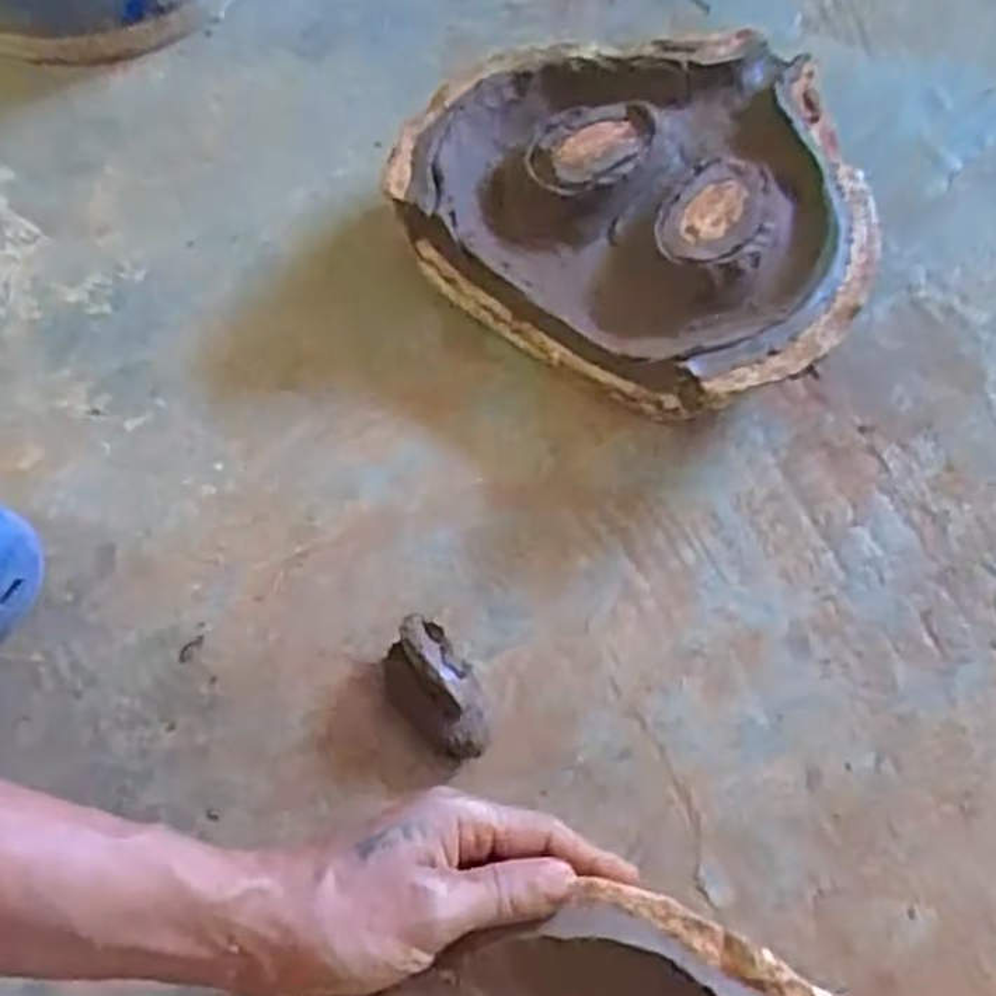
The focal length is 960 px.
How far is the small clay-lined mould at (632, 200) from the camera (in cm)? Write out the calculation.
Edge pixels: (385, 194), (872, 194)
Actual span ≈ 30.1 cm
Span in pixels = 872 - 385 = 487 px
Distance = focal length · actual span / span in pixels = 960 · 30.1 / 487 = 59.3 cm
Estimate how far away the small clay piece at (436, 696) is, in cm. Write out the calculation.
Edge pixels: (398, 628), (487, 744)
Actual span ≈ 7.2 cm
Span in pixels = √((487 - 398)² + (744 - 628)²) = 146 px
Distance = focal length · actual span / span in pixels = 960 · 7.2 / 146 = 47.3 cm
